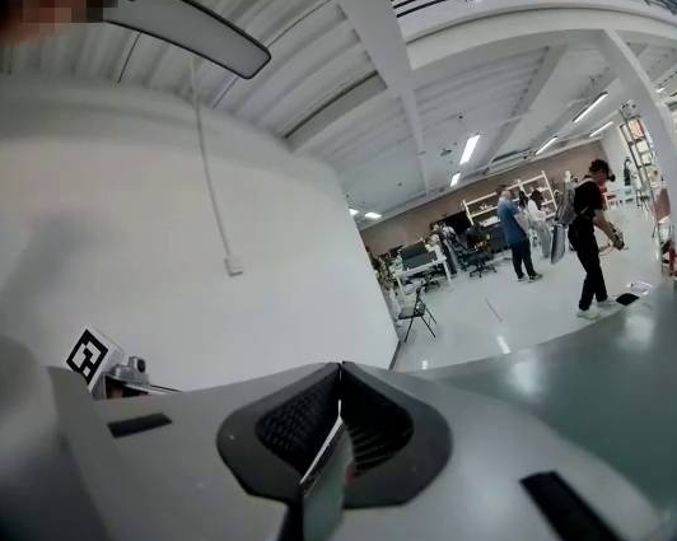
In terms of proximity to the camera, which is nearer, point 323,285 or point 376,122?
point 323,285

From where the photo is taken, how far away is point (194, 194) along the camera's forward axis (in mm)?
859

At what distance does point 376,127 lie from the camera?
213.0cm

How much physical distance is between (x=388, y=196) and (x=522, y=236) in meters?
3.478

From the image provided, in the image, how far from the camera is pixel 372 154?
109.07 inches

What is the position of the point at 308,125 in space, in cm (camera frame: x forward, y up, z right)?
(165.5, 145.9, -31.3)

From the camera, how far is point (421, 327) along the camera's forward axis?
296.0 cm

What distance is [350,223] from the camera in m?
2.587

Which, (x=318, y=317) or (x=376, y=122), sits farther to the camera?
(x=376, y=122)

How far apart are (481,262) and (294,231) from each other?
4.930 m

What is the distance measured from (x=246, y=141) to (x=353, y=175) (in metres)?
2.344

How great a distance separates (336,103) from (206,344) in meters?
2.110

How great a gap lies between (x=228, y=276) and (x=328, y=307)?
2.788 feet

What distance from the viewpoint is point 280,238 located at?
4.414 ft

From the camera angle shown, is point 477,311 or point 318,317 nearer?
point 318,317

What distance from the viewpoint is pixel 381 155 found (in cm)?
286.7

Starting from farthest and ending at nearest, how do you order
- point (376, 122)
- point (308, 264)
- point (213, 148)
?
1. point (376, 122)
2. point (308, 264)
3. point (213, 148)

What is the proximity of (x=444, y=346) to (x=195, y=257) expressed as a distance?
8.826 feet

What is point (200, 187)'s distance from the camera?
89.8cm

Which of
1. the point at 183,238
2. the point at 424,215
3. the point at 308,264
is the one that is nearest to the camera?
the point at 183,238

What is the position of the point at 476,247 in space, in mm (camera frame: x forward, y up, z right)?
(4438, 616, 3699)

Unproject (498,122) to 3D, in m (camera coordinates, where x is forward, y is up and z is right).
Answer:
(2.335, 2.737, 2.912)

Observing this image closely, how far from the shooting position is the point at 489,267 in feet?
13.361
